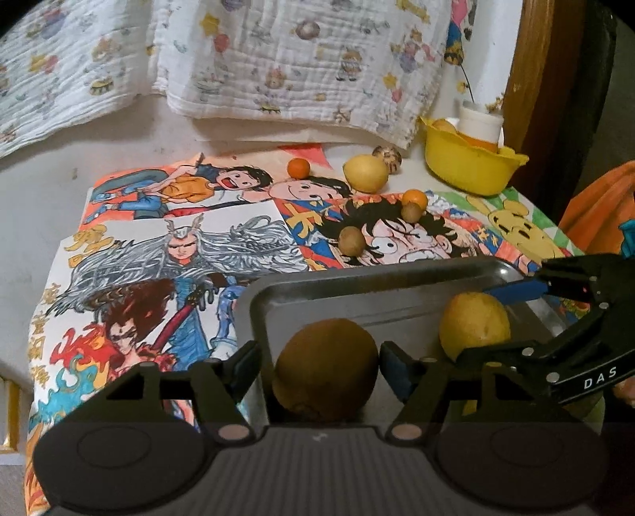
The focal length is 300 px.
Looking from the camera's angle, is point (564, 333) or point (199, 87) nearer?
point (564, 333)

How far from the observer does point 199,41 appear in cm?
23.7

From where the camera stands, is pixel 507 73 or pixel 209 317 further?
pixel 507 73

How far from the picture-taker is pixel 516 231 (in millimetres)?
405

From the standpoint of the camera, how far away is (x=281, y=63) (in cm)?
33.0

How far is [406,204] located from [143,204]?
0.32 m

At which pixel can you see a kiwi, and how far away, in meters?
(326,369), 0.122 meters

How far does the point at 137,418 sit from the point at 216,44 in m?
0.38

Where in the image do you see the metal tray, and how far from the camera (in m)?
(397,274), 0.258 m

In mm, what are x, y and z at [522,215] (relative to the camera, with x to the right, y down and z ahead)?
(378, -111, 450)

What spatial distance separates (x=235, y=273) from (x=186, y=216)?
11.6 cm

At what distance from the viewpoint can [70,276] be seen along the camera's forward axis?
0.19 meters

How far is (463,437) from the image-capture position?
0.168 feet

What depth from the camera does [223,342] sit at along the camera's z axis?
190mm

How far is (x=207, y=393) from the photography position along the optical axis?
7.9 centimetres

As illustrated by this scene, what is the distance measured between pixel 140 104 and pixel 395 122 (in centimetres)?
41.8

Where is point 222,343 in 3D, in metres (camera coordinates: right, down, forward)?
(-0.068, 0.047, 0.189)

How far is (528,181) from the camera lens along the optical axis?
0.56 metres

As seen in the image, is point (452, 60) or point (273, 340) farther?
point (452, 60)
